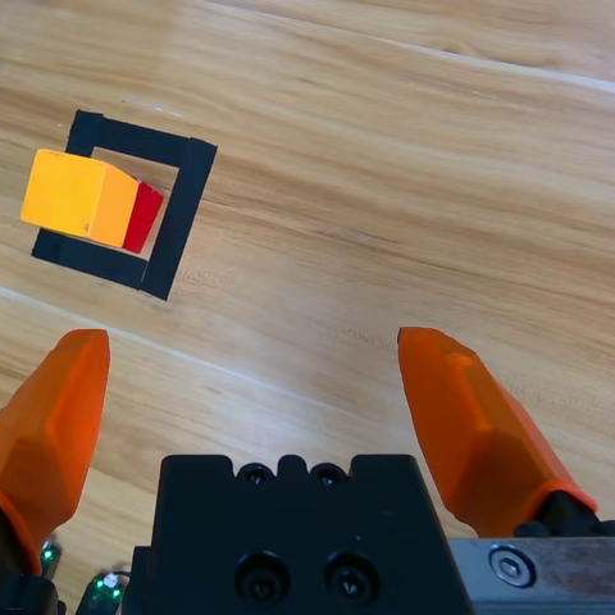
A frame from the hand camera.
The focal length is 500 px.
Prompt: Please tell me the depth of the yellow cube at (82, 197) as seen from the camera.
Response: 24.5 cm or so.

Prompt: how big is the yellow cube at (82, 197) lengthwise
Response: Estimated 5.4 cm.

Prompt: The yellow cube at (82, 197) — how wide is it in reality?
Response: Best guess: 3.8 cm.

